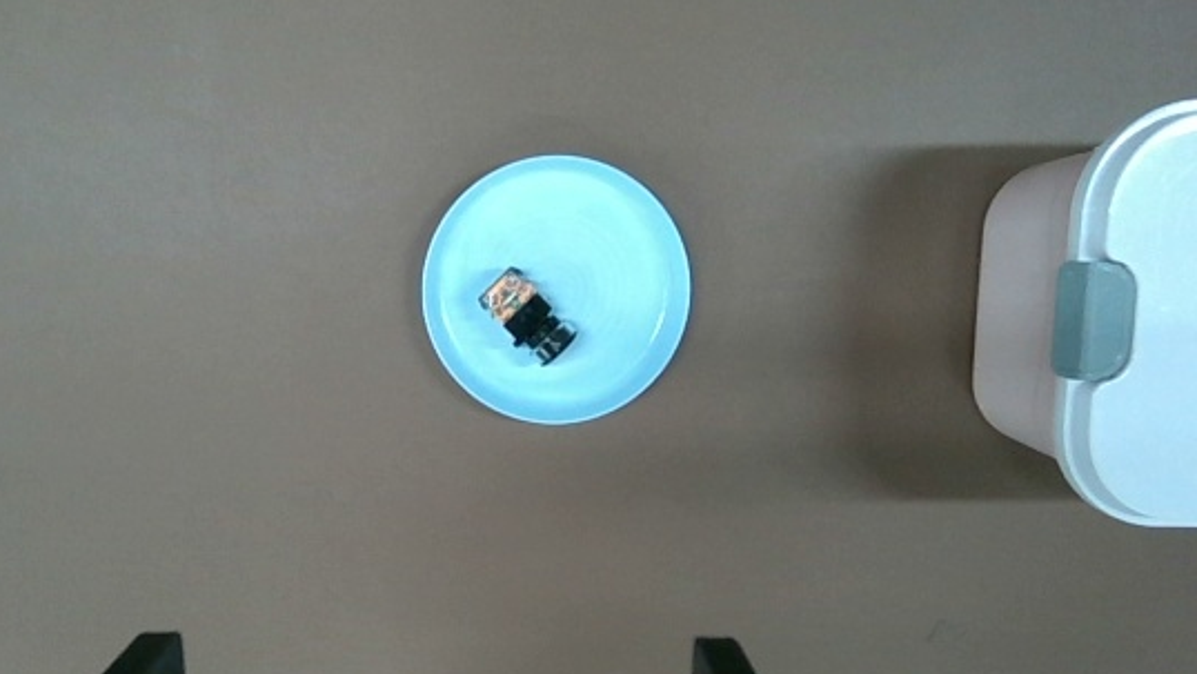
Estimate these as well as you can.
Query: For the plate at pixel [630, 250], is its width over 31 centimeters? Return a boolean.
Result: False
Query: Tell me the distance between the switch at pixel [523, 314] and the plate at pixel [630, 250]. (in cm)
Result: 9.2 centimeters.
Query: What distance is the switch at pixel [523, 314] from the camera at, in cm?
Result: 58.6 centimeters.
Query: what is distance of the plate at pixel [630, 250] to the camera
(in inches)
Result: 23.9 inches.
